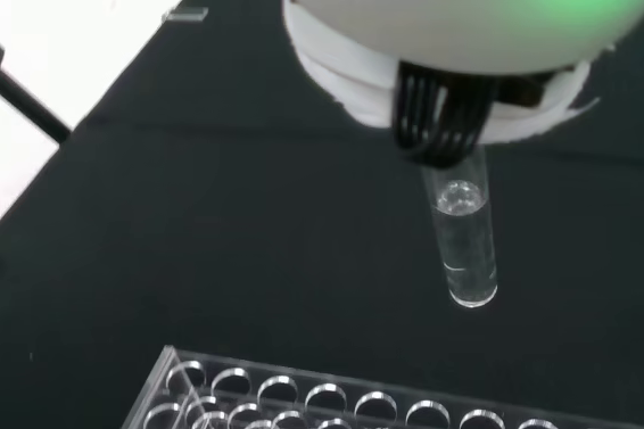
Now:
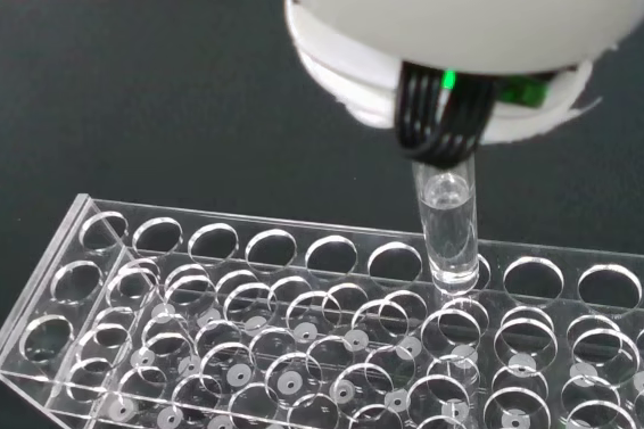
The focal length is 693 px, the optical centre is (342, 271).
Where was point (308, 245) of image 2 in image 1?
[355, 398]
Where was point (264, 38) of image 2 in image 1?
[300, 196]
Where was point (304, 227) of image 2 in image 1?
[351, 382]
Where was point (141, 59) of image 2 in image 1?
[193, 209]
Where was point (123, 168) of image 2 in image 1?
[178, 307]
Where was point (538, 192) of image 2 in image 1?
[534, 349]
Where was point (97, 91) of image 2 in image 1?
[154, 236]
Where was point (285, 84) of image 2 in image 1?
[318, 239]
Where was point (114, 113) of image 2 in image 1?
[170, 256]
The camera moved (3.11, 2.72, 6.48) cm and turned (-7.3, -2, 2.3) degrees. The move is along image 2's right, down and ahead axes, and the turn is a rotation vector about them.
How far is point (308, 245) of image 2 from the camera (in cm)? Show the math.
Same point in image 1: (355, 398)
Lens distortion: small
Without the rotation = (355, 398) rotated by (7.3, 2, -2.3) degrees = (382, 307)
Disparity in x = 382 - 308 = 74 px
Pixels from centre = 382 - 342 = 40 px
Depth = (focal length · move right - pixels from centre · move ahead) / disparity = (693 · 3.11 - 40 · 6.48) / 74 = (2155.23 - 259.2) / 74 = 1896.03 / 74 = 25.6 cm
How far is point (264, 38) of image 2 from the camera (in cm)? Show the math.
Same point in image 1: (300, 196)
Lens distortion: small
Without the rotation = (300, 196) rotated by (7.3, 2, -2.3) degrees = (319, 106)
Disparity in y = 106 - 38 = 68 px
Pixels from centre = 106 - 271 = -165 px
Depth = (focal length · move down - pixels from centre · move ahead) / disparity = (693 · 2.72 - (-165) · 6.48) / 68 = (1884.96 - (-1069.2)) / 68 = 2954.16 / 68 = 43.4 cm
